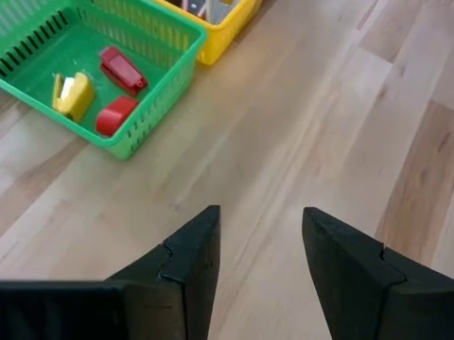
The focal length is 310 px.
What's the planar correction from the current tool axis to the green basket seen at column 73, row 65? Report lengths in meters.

The gripper should go 0.151 m to the left and 0.053 m up.

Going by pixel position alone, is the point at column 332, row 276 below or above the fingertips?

The point at column 332, row 276 appears below the fingertips in the picture.

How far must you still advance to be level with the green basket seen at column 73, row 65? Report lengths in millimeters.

Around 181 mm to go.

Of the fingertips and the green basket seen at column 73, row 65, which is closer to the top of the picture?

The green basket seen at column 73, row 65 is nearer the top of the picture than the fingertips.

